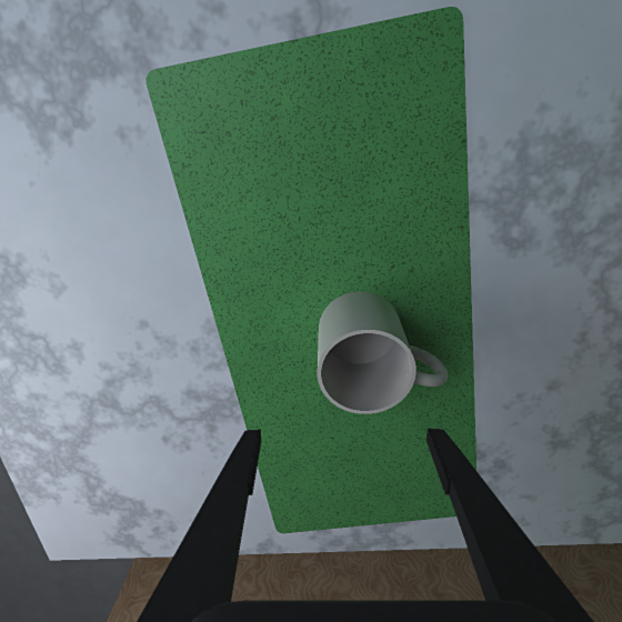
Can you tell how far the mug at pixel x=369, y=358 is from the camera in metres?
0.408 meters, roughly.
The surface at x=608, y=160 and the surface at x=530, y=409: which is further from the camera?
It's the surface at x=530, y=409.
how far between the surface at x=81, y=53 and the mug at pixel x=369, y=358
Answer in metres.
Estimated: 0.338 meters.
